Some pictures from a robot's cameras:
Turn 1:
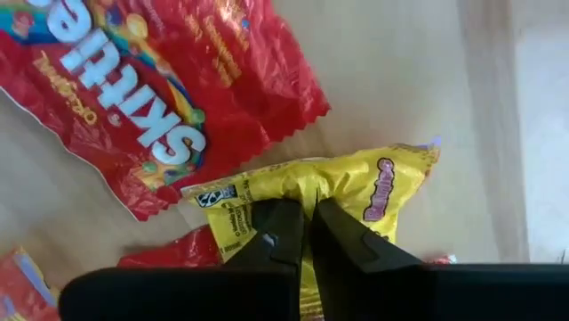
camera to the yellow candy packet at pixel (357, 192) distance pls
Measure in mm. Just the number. 97
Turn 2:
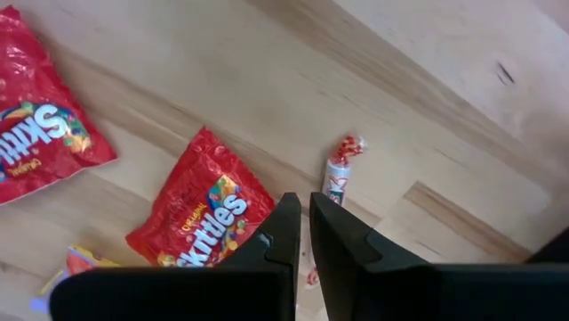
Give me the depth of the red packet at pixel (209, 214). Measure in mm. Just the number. 149
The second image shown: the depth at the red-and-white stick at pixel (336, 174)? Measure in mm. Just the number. 147
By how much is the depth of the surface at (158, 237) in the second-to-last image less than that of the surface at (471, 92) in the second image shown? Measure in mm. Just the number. 30
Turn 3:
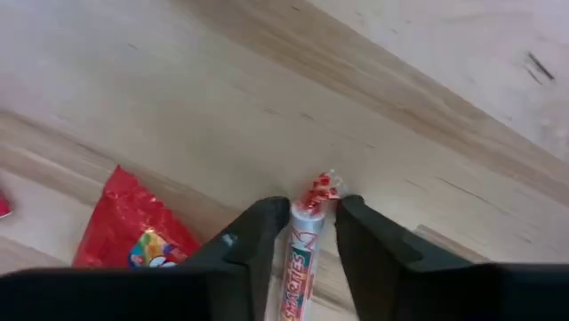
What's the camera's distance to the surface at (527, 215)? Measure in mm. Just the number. 104
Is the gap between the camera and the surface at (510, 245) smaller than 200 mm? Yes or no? Yes
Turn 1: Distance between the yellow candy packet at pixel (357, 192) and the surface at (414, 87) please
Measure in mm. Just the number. 44
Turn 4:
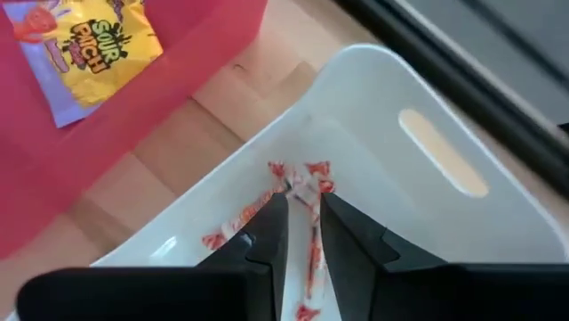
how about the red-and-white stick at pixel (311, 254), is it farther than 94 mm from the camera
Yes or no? Yes
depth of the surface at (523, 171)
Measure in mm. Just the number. 215
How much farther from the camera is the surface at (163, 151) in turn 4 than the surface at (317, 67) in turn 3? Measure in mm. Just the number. 109
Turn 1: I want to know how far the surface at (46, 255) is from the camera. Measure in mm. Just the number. 100
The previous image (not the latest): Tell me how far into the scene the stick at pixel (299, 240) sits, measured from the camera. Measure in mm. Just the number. 104
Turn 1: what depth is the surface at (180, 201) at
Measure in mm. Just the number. 101
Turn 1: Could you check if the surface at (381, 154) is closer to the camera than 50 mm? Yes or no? No
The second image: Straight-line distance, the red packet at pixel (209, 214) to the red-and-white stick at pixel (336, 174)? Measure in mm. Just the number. 68
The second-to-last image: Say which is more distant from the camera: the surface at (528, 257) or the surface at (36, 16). surface at (528, 257)
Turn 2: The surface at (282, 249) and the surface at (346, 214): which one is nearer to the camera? surface at (282, 249)
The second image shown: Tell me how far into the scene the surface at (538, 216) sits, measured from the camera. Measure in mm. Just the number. 163
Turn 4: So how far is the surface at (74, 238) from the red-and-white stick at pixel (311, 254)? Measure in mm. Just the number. 149
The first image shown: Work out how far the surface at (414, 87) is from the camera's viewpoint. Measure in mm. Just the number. 104
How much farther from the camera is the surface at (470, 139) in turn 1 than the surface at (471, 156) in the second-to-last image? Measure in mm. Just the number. 21
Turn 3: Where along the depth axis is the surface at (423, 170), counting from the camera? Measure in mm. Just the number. 97
